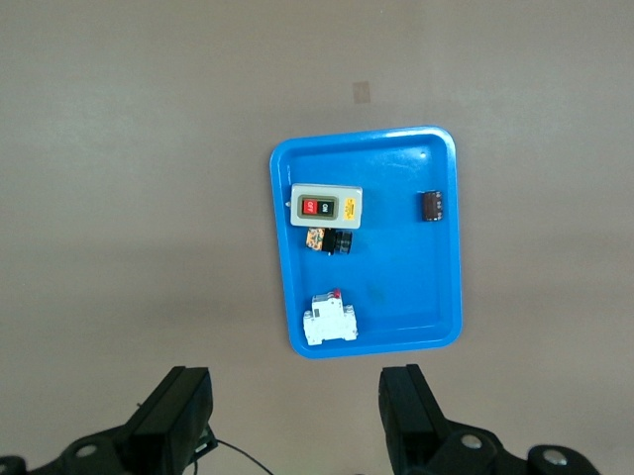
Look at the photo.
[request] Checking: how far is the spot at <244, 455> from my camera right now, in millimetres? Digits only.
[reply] 655
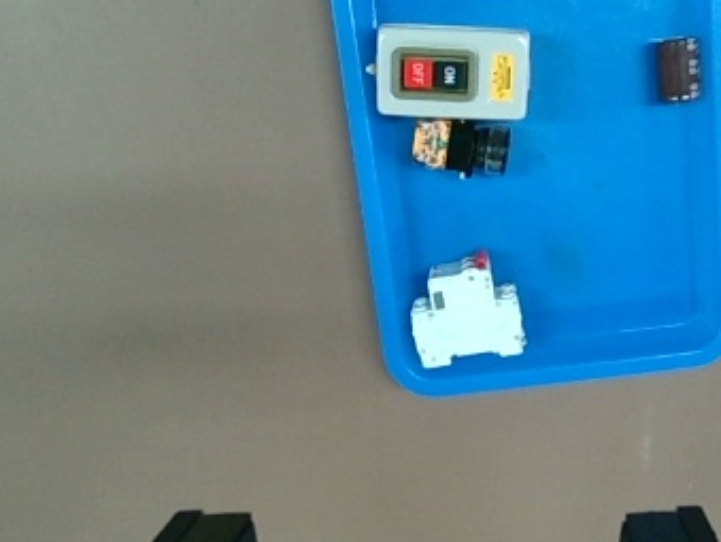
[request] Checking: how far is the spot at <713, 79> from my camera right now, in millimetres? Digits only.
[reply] 525
